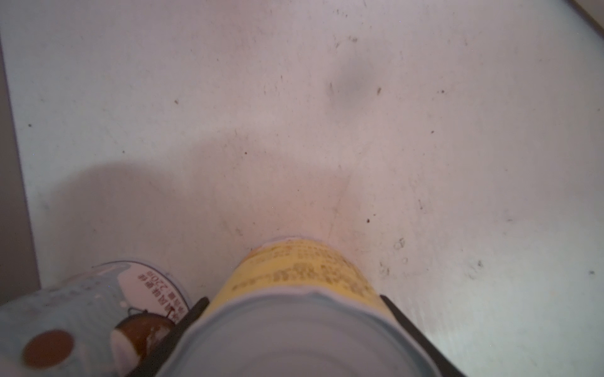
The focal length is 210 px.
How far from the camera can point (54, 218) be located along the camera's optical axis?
11.2cm

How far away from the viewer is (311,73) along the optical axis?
110mm

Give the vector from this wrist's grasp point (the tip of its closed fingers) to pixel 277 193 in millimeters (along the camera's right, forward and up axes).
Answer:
(-5, 15, 48)

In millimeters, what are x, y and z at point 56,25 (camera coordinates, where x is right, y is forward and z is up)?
(-126, 115, 83)

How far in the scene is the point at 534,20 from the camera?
0.356ft

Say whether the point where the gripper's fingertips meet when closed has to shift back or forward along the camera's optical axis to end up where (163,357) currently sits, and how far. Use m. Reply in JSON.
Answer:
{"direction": "back", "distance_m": 0.034}

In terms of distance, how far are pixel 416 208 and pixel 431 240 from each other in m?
0.017

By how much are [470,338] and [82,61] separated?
9.52 inches

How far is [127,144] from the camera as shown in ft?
0.366

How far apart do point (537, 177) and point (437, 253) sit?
0.200ft

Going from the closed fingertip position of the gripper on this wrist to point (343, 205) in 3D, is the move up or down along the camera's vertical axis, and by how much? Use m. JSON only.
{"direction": "up", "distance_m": 0.042}

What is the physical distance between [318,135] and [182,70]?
3.09 inches

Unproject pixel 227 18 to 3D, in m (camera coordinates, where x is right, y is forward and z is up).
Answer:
(-0.033, 0.112, 0.085)

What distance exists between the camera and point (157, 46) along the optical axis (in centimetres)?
11.3

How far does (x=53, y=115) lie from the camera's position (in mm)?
113

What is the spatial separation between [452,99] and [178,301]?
0.166 metres

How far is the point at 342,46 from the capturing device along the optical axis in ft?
0.362

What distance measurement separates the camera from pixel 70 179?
0.367 ft

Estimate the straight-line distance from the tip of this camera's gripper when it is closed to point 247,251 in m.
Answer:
0.032

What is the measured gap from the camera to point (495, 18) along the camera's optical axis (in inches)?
4.29

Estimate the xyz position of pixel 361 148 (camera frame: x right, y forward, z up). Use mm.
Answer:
(37, 108, 19)

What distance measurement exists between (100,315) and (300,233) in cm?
8.0
